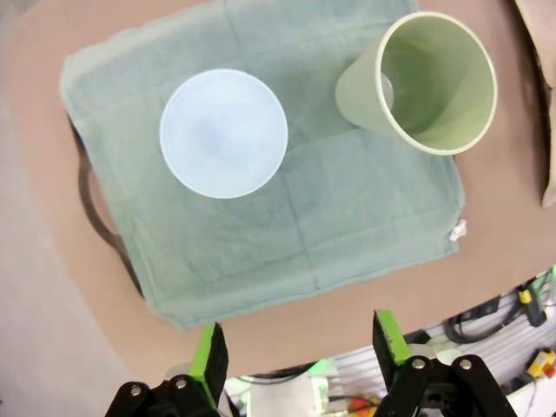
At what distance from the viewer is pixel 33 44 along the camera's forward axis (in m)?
0.250

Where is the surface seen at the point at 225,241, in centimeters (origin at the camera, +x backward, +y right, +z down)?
(-34.5, -5.2, 2.8)

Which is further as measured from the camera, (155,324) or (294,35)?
(155,324)

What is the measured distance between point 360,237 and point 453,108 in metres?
0.193

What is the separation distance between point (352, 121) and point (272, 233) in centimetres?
14.7

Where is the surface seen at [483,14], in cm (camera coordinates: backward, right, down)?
(-27.7, 27.1, -25.7)

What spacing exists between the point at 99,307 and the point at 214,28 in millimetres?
360

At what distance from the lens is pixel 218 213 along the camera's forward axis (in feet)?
1.097

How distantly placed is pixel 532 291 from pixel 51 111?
0.921m

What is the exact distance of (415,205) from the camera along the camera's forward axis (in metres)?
0.346

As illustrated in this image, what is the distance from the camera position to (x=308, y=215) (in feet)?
1.137

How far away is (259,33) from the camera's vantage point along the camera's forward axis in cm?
27.9

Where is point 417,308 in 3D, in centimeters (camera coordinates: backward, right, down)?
(-40.7, 20.9, 13.4)

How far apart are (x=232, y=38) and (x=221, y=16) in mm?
26

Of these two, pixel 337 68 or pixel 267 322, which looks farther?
pixel 267 322

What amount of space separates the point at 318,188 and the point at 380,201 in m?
0.077

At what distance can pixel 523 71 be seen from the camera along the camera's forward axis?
0.301 meters

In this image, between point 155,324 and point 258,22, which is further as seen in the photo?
point 155,324

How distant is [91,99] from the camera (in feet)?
0.928

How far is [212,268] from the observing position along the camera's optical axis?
35.3 cm

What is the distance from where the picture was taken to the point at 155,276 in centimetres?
35.0
